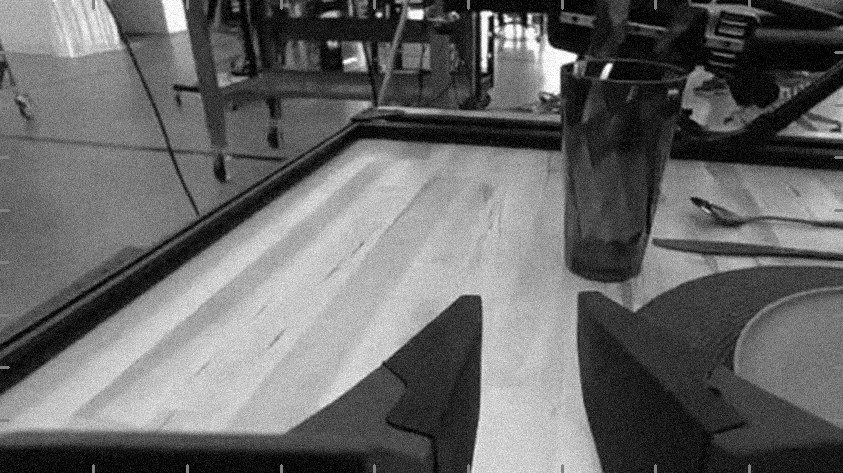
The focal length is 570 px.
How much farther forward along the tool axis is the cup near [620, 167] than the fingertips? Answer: approximately 11.5 inches
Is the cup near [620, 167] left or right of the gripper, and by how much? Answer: right: 3.4 inches
